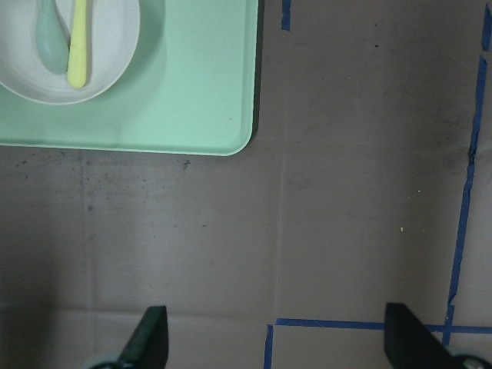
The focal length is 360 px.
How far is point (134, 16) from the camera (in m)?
0.412
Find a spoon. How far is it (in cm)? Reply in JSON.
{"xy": [51, 41], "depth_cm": 41.9}
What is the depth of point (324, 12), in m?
0.409
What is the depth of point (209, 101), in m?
0.428
